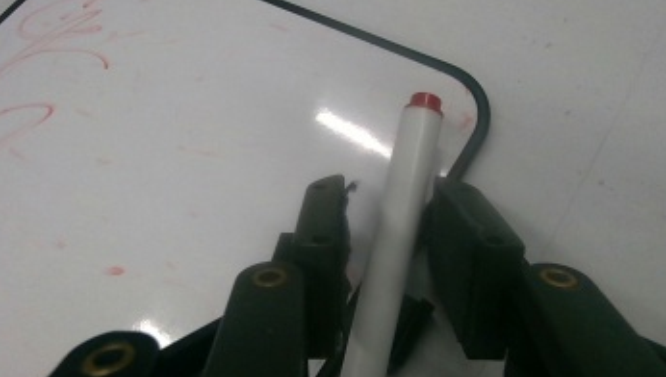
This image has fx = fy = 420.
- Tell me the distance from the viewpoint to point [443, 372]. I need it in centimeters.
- Along the camera's viewing axis, point [443, 372] is 9.8 centimeters out.
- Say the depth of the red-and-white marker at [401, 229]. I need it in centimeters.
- In camera coordinates, the red-and-white marker at [401, 229] has a depth of 9.0 centimeters.
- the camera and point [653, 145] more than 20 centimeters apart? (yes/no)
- no
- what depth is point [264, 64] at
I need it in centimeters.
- Relative to the camera, point [264, 64] sits at a depth of 14.6 centimeters.
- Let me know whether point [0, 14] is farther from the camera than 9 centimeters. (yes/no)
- yes
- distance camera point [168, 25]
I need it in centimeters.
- The depth of point [168, 25] is 16.6 centimeters.
